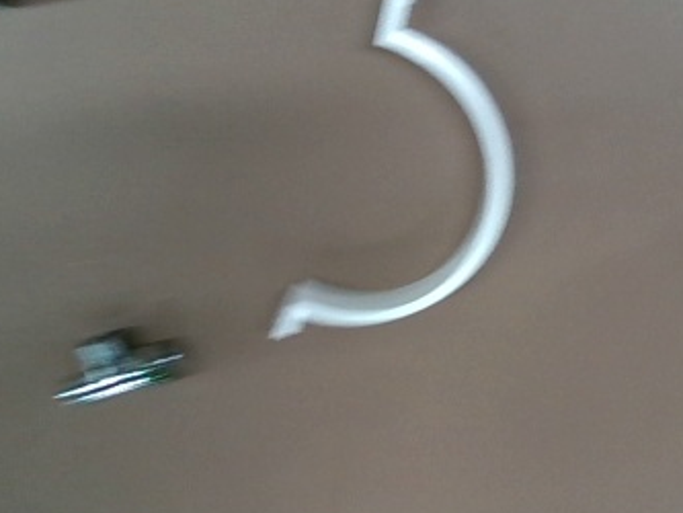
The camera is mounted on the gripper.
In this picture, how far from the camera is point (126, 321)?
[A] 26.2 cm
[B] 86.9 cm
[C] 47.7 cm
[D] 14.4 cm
C
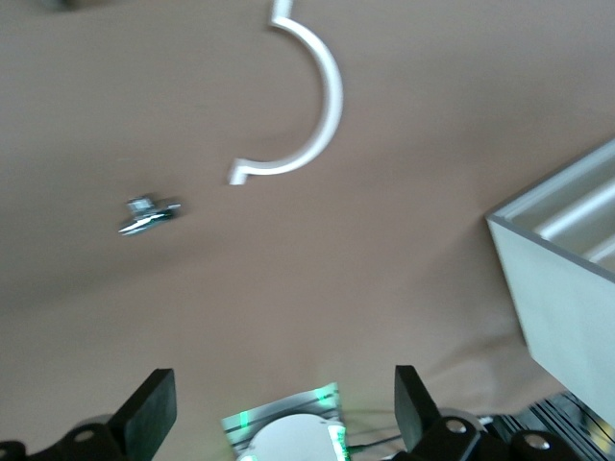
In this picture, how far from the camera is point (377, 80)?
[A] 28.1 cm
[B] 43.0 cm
B
